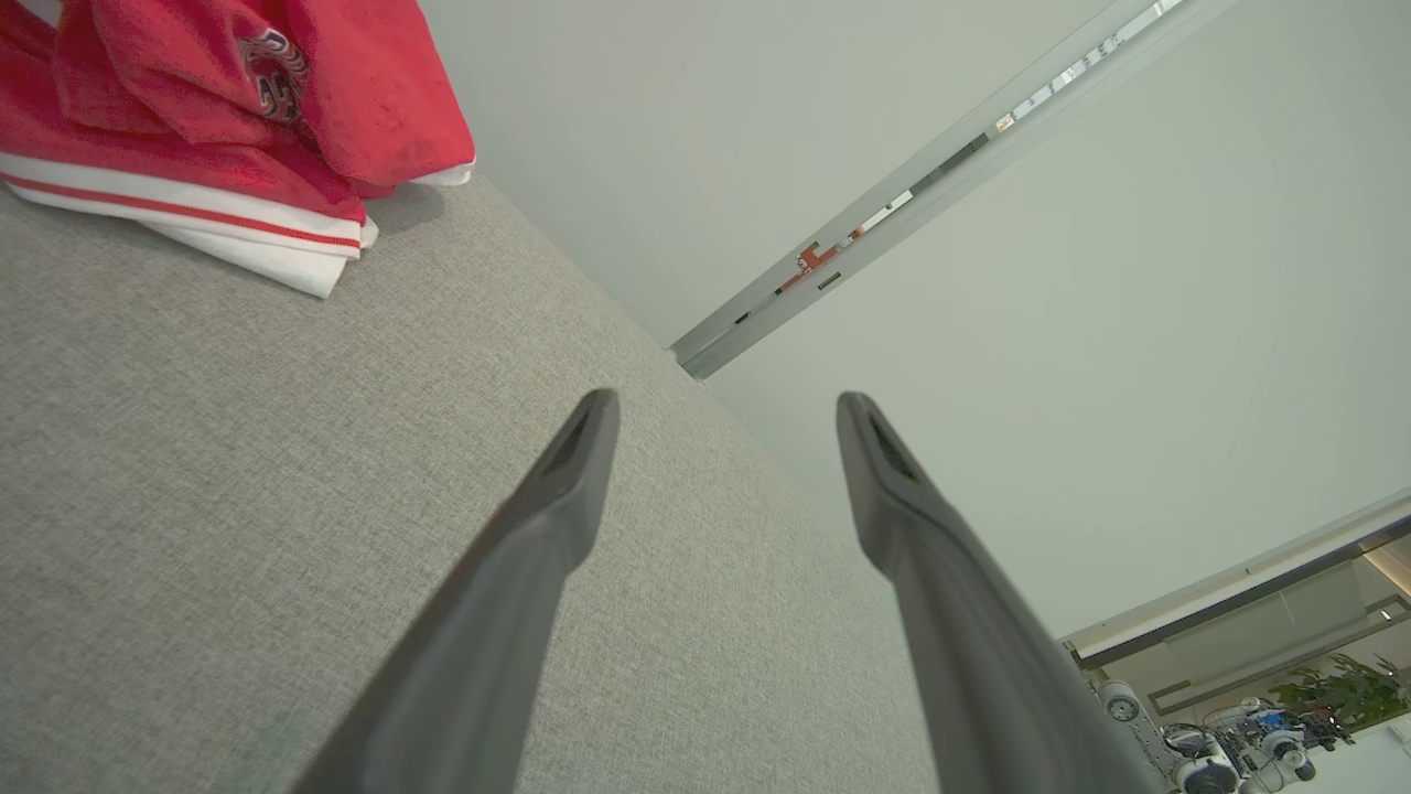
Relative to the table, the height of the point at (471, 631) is 131 mm.
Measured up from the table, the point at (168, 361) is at 0 mm.
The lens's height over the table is 191 mm.
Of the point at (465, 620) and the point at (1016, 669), the point at (465, 620) is lower.
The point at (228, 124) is 39 mm above the table.
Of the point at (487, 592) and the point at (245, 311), the point at (487, 592) is higher.
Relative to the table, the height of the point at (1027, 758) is 178 mm.
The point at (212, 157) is 26 mm above the table.
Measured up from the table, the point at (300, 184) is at 27 mm.
